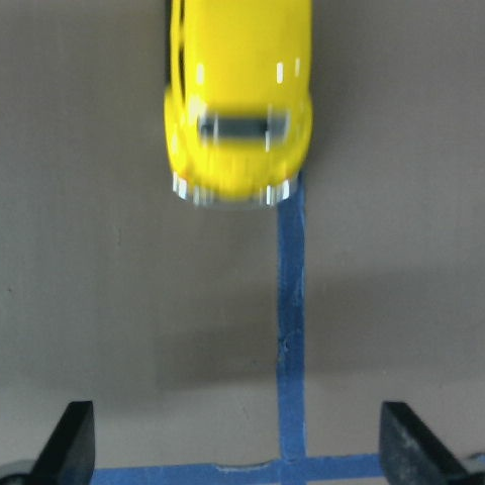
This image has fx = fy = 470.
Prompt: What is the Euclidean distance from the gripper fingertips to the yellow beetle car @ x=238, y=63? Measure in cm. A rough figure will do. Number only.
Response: 11

